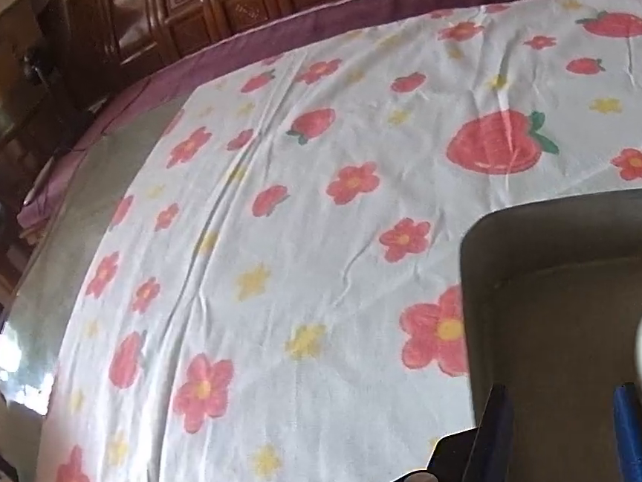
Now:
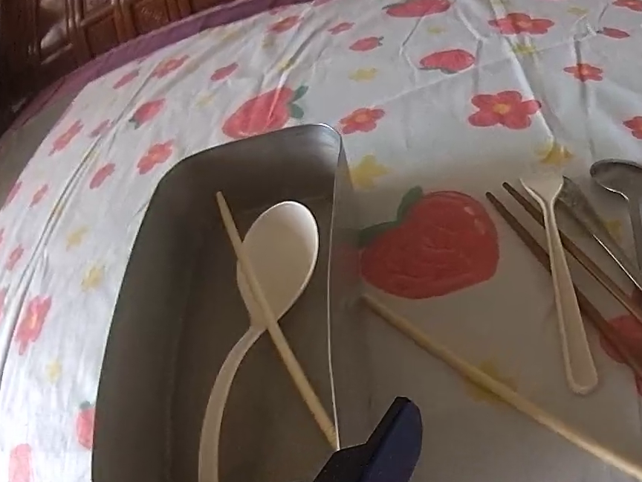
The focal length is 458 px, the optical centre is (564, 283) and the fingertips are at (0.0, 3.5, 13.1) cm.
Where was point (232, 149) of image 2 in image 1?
[554, 206]
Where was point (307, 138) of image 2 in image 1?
out of view
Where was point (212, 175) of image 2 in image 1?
[516, 235]
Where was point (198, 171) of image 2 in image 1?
[503, 230]
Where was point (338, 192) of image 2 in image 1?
out of view
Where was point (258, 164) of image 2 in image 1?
[575, 225]
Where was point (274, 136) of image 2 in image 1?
[610, 197]
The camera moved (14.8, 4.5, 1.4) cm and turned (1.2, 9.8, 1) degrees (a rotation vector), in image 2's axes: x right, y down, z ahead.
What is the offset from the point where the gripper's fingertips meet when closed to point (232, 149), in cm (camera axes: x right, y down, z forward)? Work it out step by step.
Match in image 1: (554, 206)
Lens distortion: too large to triangulate
Depth by eye ≈ 20.5 cm
Right of the camera ≈ -19.2 cm
Down from the camera ≈ -7.7 cm
From the fingertips = (right, down, depth) - fingertips = (-19.2, -7.7, 20.5) - (0.0, 3.5, 13.1) = (-19.2, -11.2, 7.4) cm
Between the fingers? no
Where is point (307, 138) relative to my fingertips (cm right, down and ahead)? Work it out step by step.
Match in image 1: out of view, so can't triangulate
Depth by eye ≈ 21.8 cm
Right of the camera ≈ -14.4 cm
Down from the camera ≈ -8.1 cm
From the fingertips = (right, down, depth) - fingertips = (-14.4, -8.1, 21.8) - (0.0, 3.5, 13.1) = (-14.4, -11.6, 8.7) cm
Between the fingers? no
